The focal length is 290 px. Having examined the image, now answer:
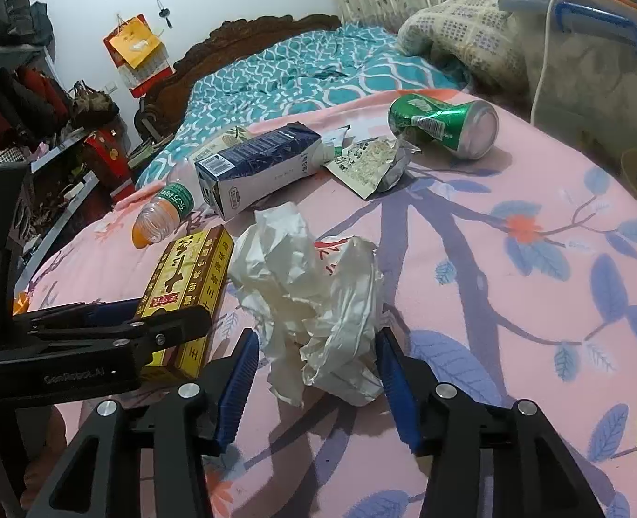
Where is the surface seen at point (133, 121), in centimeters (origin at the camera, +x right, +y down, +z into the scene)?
(-145.8, -110.6, 174.5)

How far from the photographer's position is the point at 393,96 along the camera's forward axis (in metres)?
0.443

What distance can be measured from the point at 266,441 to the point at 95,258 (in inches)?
17.03

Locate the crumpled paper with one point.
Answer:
(315, 304)

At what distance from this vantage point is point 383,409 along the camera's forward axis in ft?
0.360

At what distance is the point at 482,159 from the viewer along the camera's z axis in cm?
22.5

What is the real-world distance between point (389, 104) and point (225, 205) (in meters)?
0.367

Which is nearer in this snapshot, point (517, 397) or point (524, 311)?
point (517, 397)

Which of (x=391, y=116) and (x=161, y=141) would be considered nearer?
(x=391, y=116)

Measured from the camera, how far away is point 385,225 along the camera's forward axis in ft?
0.642

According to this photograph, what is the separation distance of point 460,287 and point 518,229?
0.066m

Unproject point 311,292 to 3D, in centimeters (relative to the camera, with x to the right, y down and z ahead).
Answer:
(-0.2, 1.1, 9.6)

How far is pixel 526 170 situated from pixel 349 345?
0.736 ft

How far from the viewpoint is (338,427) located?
11.0cm

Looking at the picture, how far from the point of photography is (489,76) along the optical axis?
1.382 feet

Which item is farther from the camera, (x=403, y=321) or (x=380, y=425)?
(x=403, y=321)

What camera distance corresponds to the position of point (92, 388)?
72 mm

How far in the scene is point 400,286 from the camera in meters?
0.155
